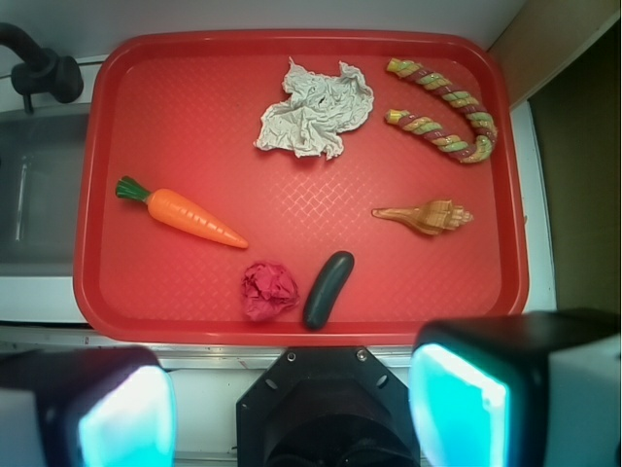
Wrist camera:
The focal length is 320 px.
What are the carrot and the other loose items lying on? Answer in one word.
Tray
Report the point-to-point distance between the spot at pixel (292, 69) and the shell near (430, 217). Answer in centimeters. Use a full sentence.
Between the spot at pixel (292, 69) and the shell near (430, 217), the distance is 19.2 centimetres.
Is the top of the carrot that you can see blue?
No, the top of the carrot is green.
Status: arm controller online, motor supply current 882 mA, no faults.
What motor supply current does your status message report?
The motor supply current is reported as 882 mA.
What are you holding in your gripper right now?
I'm not holding anything; my gripper is empty.
